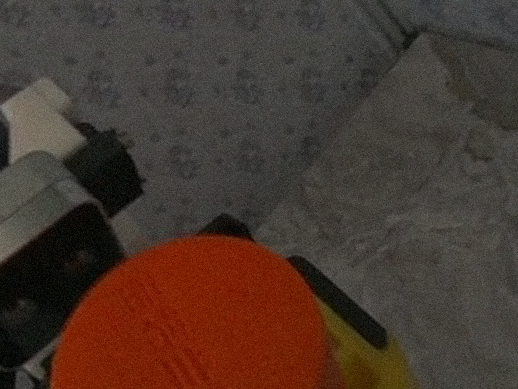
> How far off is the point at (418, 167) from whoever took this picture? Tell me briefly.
It's 764 millimeters away.
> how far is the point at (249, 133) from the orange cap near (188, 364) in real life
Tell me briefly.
780 millimeters
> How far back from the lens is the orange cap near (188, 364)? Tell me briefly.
About 135 millimeters.
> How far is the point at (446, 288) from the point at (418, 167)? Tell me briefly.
Just about 152 millimeters.
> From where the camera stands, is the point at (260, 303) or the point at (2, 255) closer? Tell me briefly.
The point at (260, 303) is nearer.
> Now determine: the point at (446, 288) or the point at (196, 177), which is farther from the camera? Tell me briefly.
I'd go with the point at (196, 177).
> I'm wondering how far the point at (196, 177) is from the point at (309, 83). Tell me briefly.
It's about 180 millimeters.
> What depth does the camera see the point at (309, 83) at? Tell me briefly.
926 millimeters from the camera.
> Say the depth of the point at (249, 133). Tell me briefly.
Close to 909 millimeters.
